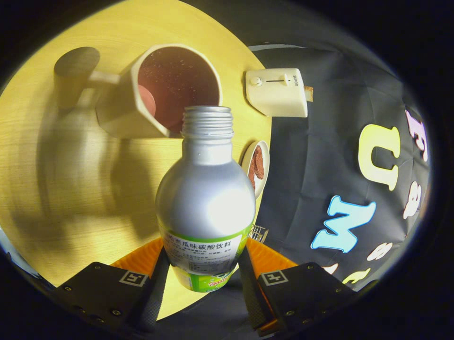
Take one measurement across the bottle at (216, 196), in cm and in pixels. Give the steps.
Real span ≈ 5.7 cm
Opposite edges: (156, 206), (253, 190)
Span in pixels = √((253 − 156)² + (206 − 190)²) = 98 px
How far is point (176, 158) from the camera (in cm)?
24.7
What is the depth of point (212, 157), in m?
0.08
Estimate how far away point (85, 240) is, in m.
0.14
